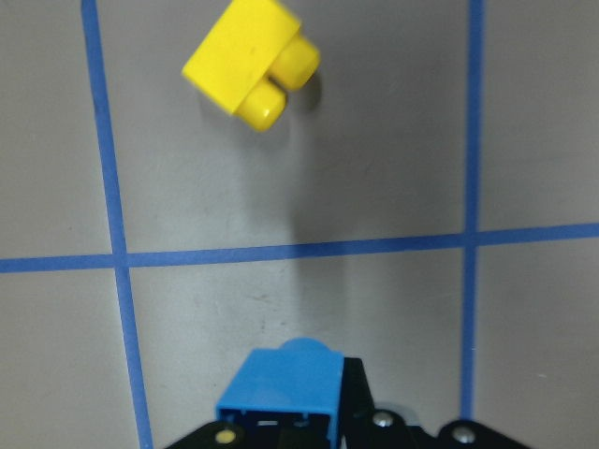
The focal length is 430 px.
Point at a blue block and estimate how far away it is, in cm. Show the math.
Location: (285, 383)
Endpoints: (237, 372), (339, 398)
Size in the image = sqrt((339 - 237)^2 + (398 - 372)^2) = 105 px
Physical size: about 3.4 cm
Depth = focal length * physical size / size in the image = 430 * 3.4 / 105 = 13.9 cm
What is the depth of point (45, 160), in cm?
29.3
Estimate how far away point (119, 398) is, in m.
0.319
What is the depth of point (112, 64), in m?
0.275
